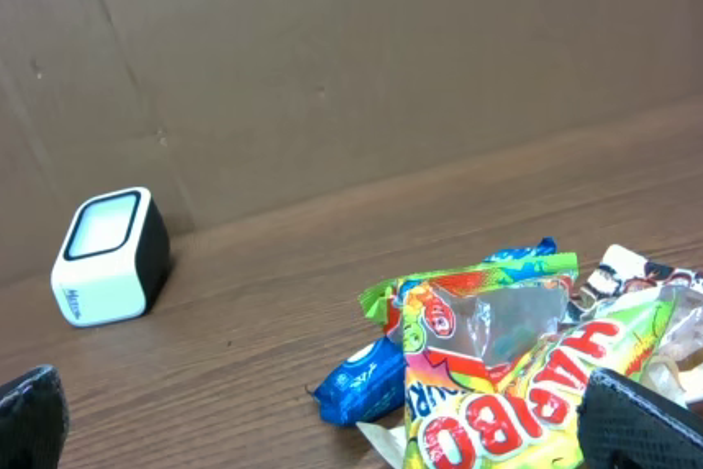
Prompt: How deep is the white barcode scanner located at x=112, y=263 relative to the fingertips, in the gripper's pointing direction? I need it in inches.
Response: Looks like 13.9 inches.

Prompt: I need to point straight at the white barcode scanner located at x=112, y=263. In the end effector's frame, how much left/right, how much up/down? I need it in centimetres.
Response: Move 19.6 centimetres left and 18.7 centimetres down.

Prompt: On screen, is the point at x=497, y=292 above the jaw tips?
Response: Yes.

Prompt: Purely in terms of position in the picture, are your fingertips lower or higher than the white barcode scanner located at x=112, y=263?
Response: The fingertips are lower in the picture.

